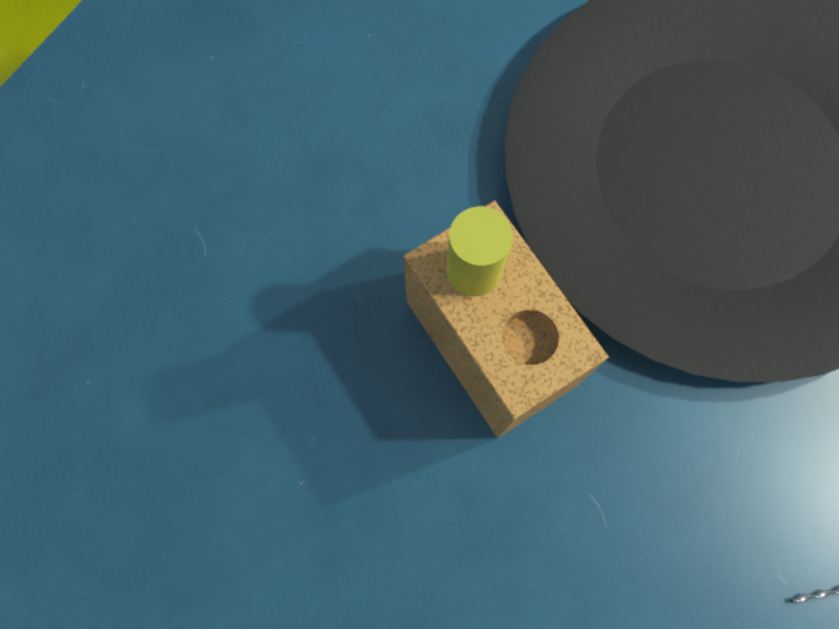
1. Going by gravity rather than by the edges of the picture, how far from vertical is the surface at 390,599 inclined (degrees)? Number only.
90
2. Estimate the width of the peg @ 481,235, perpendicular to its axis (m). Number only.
0.023
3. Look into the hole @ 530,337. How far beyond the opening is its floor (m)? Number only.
0.010
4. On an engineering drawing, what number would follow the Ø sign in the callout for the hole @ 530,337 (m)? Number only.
0.023
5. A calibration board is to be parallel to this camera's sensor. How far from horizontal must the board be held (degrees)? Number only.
16
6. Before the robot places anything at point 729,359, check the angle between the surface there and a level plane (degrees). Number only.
13
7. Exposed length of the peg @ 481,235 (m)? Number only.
0.038
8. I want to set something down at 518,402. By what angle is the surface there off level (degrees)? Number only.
0
